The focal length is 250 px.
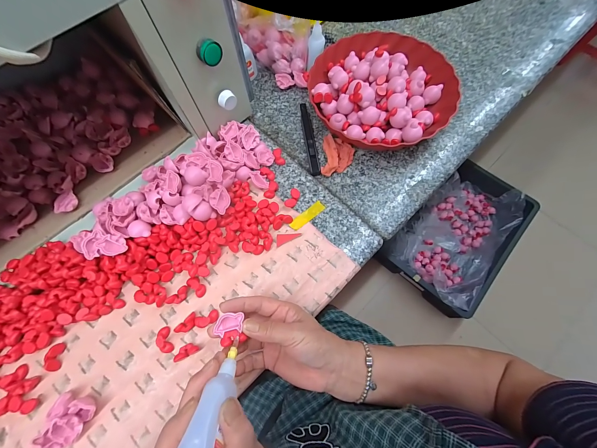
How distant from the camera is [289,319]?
0.983 ft

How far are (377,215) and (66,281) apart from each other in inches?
17.54

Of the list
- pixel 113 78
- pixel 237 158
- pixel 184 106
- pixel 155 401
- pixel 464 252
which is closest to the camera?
pixel 155 401

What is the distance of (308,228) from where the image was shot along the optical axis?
382 mm

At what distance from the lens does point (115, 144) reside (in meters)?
0.410

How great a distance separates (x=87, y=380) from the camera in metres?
0.318

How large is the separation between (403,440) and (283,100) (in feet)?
1.691

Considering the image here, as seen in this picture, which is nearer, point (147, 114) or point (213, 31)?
point (213, 31)

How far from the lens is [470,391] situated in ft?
0.888

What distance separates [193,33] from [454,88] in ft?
1.340

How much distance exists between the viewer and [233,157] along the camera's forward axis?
397 mm

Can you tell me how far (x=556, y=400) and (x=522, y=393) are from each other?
50 millimetres

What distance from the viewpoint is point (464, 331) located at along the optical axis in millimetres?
1003

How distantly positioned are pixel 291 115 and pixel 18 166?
0.442m

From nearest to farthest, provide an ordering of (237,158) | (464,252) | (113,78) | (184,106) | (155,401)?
1. (155,401)
2. (184,106)
3. (237,158)
4. (113,78)
5. (464,252)

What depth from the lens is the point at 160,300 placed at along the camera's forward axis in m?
0.339

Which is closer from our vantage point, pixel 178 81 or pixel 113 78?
pixel 178 81

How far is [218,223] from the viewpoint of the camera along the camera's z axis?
0.376 m

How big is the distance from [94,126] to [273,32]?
0.363 meters

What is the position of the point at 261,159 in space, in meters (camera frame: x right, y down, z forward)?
(-0.059, -0.105, 0.414)

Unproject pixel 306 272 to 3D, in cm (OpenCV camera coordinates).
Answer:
(1.1, 6.8, 35.9)

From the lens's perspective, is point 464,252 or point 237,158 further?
point 464,252

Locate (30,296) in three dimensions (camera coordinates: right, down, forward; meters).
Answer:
(-0.347, 0.094, 0.330)
